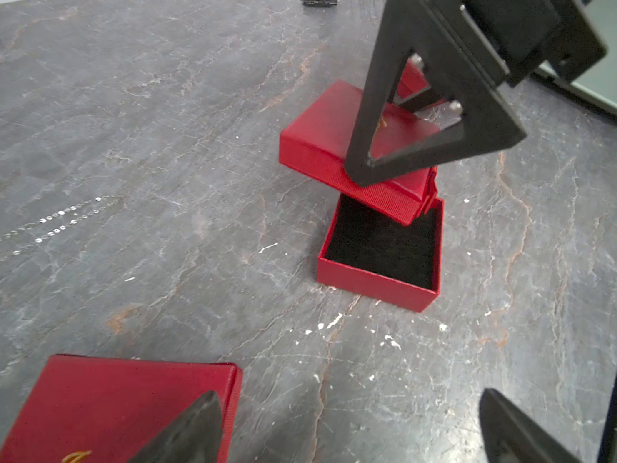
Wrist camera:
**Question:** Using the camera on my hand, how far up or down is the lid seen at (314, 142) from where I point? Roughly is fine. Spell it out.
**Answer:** Six centimetres up

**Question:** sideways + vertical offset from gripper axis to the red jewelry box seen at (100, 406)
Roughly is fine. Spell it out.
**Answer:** Eleven centimetres left and three centimetres down

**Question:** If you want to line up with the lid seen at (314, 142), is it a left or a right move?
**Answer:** Left

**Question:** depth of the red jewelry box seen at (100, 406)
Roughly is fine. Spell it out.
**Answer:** Twelve centimetres

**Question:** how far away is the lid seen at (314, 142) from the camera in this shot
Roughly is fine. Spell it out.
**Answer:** Fifteen centimetres

